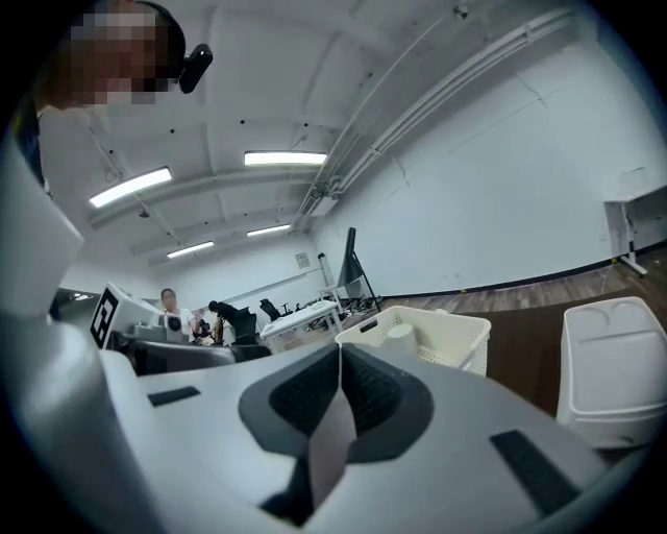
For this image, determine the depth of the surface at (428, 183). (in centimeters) 220 centimeters
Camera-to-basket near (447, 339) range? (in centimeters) 34 centimeters
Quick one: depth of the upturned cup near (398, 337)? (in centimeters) 42 centimeters
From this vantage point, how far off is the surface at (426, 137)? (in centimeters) 193 centimeters
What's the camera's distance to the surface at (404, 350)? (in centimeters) 42 centimeters
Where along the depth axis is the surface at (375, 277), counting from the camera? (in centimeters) 388 centimeters
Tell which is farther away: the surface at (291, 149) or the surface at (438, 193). The surface at (291, 149)
